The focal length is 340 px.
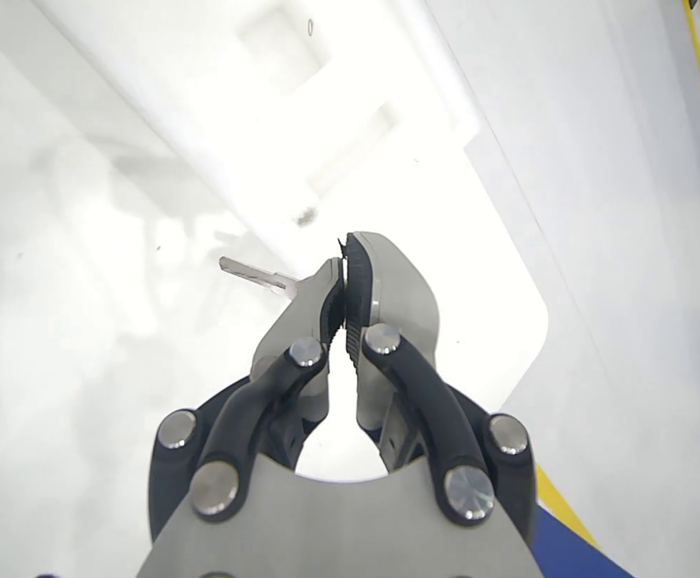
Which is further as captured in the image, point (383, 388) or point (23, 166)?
point (23, 166)

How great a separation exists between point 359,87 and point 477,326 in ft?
0.928

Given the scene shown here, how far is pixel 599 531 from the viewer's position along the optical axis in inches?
85.96

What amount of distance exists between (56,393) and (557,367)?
1787 millimetres

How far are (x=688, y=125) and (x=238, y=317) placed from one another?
9.027ft

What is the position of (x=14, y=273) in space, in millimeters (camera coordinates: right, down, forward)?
(-209, -9, 198)

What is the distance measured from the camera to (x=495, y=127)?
1.113m

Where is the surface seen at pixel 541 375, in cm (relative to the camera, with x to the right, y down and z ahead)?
(84.2, 39.0, 151.7)

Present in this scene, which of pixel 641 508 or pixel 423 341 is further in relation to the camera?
pixel 641 508

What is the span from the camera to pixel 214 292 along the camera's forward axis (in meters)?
0.255

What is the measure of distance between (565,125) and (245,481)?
1.654 m

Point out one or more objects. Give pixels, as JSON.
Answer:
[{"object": "key", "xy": [252, 274]}]

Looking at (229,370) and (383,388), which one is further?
(229,370)

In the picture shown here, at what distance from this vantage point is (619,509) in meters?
2.275

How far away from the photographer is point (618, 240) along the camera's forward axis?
161.0 centimetres

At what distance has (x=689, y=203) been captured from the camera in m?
1.938

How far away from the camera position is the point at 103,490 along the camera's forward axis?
9.89 inches

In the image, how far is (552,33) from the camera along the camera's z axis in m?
1.150
